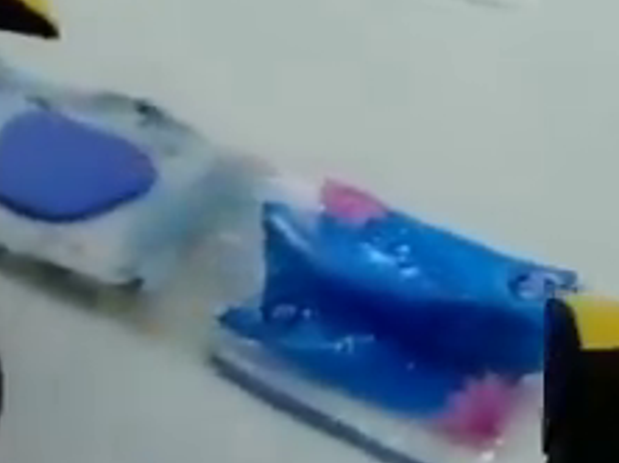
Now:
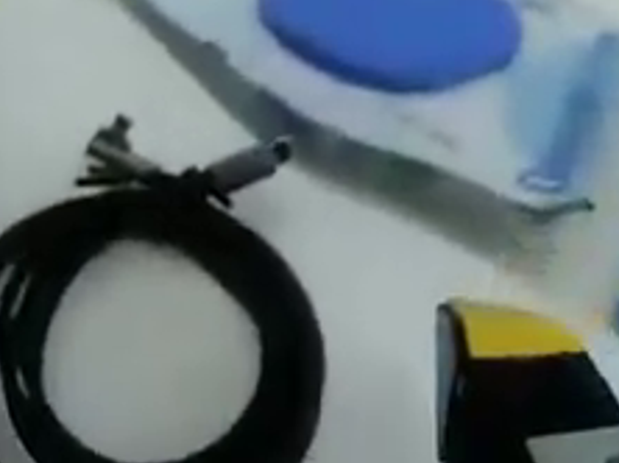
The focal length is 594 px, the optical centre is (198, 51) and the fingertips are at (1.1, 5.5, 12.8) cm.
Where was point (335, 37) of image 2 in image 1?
[26, 190]
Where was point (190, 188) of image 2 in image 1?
out of view
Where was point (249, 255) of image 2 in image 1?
out of view
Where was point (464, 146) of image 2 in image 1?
[87, 252]
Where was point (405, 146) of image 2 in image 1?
[50, 255]
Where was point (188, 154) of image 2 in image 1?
out of view
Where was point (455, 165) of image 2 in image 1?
[77, 265]
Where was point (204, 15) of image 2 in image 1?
out of view
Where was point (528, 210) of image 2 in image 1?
[119, 287]
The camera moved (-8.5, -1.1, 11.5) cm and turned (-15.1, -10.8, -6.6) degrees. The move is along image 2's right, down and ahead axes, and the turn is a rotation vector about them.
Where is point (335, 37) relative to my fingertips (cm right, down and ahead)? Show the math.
In image 1: (26, 190)
Lens distortion: too large to triangulate
Depth by eye ≈ 20.3 cm
Right of the camera = (x − centre x) × depth / focal length = (335 − 198) × 20.3 / 594 = 4.7 cm
Down from the camera = (y − centre y) × depth / focal length = (37 − 51) × 20.3 / 594 = -0.5 cm
Offset = (right, down, depth) − fingertips = (4.7, -0.5, 20.3) − (1.1, 5.5, 12.8) = (3.6, -6.0, 7.5) cm
Between the fingers? no
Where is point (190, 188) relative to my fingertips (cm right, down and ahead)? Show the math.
In image 1: out of view, so can't triangulate
Depth by eye ≈ 16.8 cm
Right of the camera = (x − centre x) × depth / focal length = (190 − 198) × 16.8 / 594 = -0.2 cm
Down from the camera = (y − centre y) × depth / focal length = (188 − 51) × 16.8 / 594 = 3.9 cm
Offset = (right, down, depth) − fingertips = (-0.2, 3.9, 16.8) − (1.1, 5.5, 12.8) = (-1.3, -1.6, 4.0) cm
Between the fingers? no
